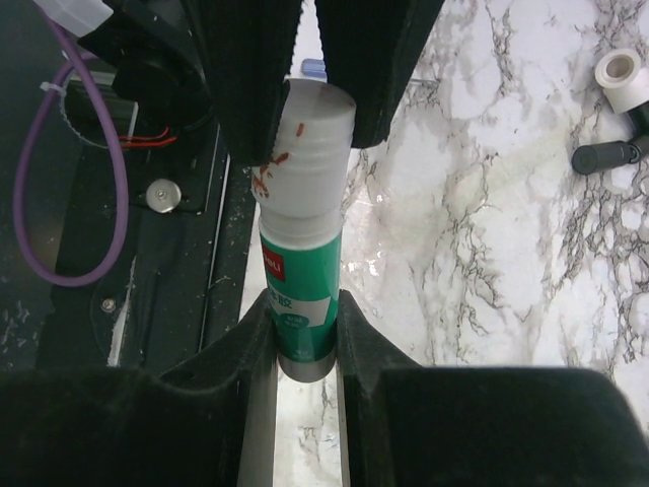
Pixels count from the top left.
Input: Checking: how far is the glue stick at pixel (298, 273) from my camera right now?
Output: Approx. 9.3 cm.
